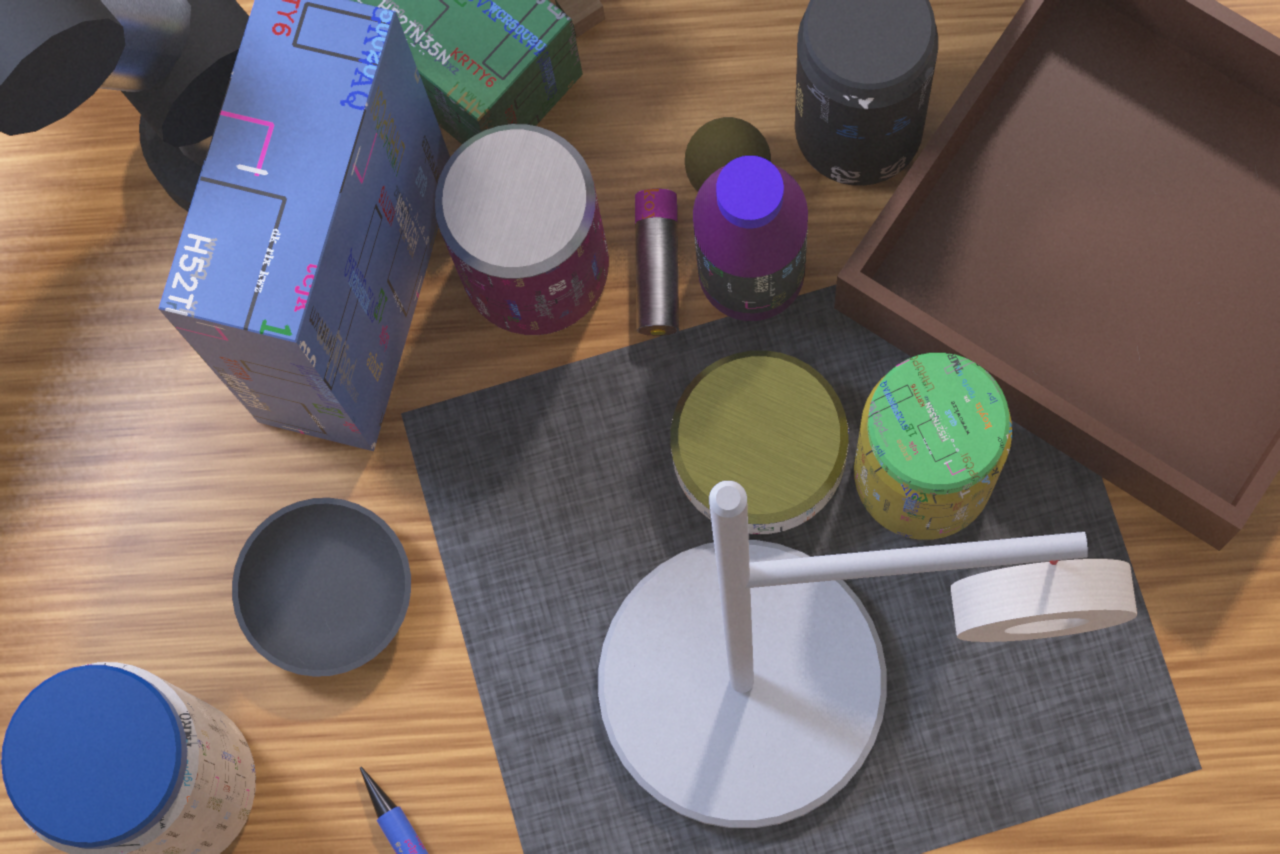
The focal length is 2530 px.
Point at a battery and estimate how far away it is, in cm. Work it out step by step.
Location: (656, 262)
Opposite edges: (656, 189), (657, 335)
Span in pixels = √((657 - 656)² + (335 - 189)²) = 146 px
True span ≈ 7.3 cm
Distance from the camera = focal length × true span / span in pixels = 2530 × 7.3 / 146 = 126.5 cm
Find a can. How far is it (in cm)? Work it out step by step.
Location: (523, 228)
Opposite edges: (450, 254), (598, 205)
Span in pixels = √((598 - 450)² + (254 - 205)²) = 156 px
True span ≈ 7.1 cm
Distance from the camera = focal length × true span / span in pixels = 2530 × 7.1 / 156 = 115.1 cm
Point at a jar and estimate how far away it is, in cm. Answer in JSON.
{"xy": [126, 765], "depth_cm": 106.8}
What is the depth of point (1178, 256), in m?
1.247
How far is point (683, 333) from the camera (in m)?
1.254
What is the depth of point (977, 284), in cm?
124.9
